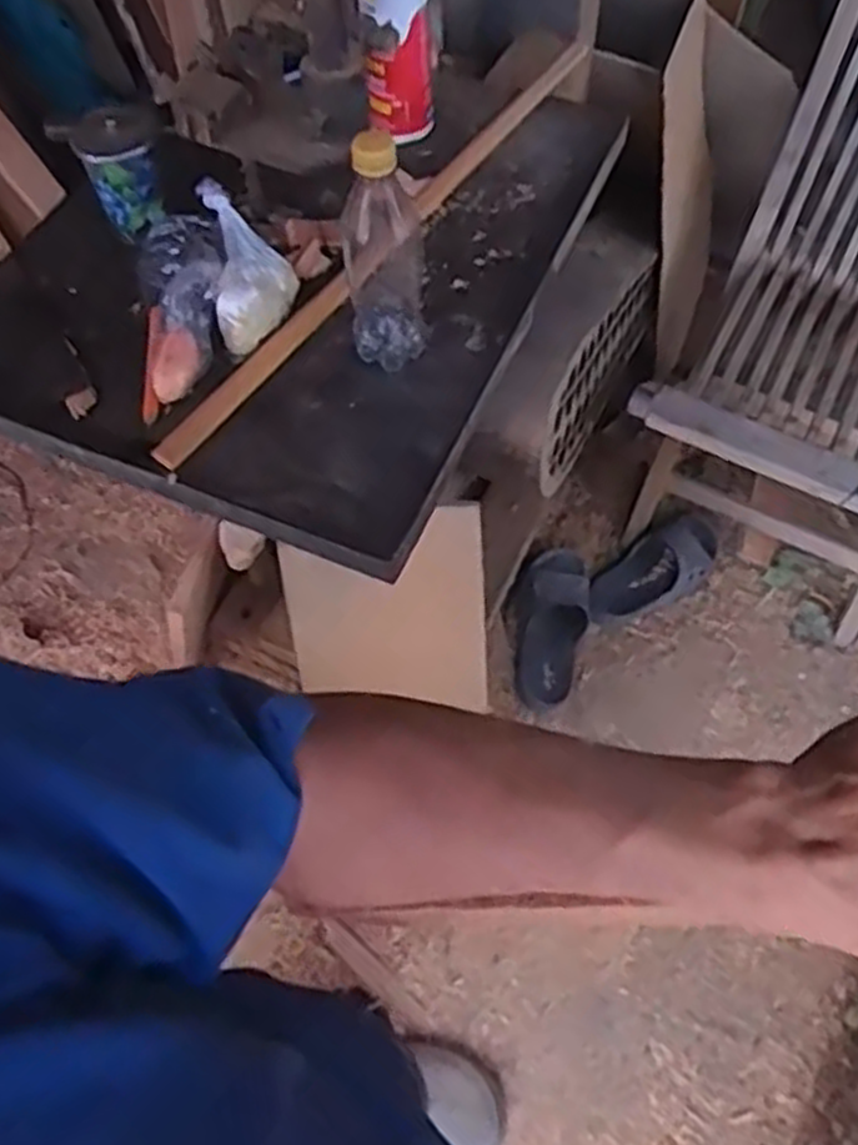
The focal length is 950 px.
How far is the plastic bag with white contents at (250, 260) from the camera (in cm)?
80.6
